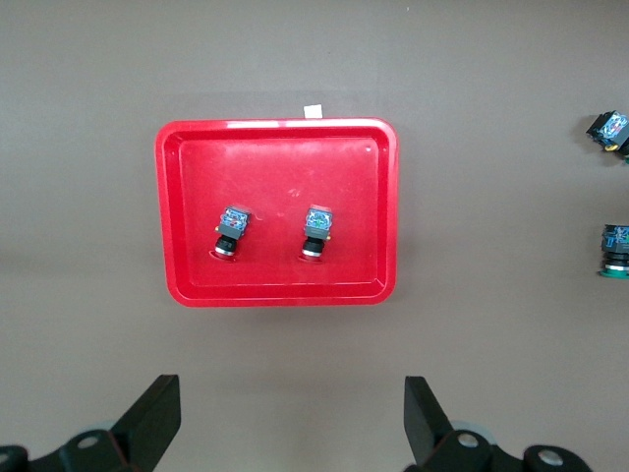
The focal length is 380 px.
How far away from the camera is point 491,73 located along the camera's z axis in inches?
20.72

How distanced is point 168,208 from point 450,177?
404mm

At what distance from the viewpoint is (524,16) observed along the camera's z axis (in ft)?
1.68

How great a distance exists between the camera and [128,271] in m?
0.57

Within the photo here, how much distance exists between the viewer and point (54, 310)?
1.914ft

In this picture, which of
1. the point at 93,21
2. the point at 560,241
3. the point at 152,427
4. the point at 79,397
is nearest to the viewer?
the point at 152,427

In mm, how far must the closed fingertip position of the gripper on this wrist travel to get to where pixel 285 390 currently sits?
484

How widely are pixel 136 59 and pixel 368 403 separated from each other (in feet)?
2.03

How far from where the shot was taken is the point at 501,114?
0.54m

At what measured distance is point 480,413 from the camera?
62.2cm

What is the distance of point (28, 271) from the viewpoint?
0.57 meters

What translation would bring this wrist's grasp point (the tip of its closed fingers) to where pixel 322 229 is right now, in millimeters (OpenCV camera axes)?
(18, -77, 366)

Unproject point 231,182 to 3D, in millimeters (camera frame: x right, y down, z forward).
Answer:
(-124, -84, 549)

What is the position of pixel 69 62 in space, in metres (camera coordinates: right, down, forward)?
(-0.341, -0.244, 0.518)

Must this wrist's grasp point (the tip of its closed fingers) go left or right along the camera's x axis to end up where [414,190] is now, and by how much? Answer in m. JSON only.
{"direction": "right", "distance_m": 0.151}

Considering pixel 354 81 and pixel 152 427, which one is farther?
pixel 354 81

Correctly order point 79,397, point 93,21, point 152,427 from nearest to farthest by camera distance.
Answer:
1. point 152,427
2. point 93,21
3. point 79,397

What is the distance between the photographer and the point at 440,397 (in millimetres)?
616

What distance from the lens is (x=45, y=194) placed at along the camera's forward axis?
0.55 meters

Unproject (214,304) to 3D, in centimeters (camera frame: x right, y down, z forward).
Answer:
(-15.1, 9.4, 56.0)

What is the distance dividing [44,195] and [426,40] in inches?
23.06

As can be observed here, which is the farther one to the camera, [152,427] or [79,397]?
[79,397]

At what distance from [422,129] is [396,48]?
4.50 inches

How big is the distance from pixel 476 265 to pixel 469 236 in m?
0.05

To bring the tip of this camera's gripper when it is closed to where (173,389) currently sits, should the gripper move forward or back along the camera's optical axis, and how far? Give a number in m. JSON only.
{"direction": "back", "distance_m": 0.018}

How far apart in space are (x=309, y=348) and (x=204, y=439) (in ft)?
0.78
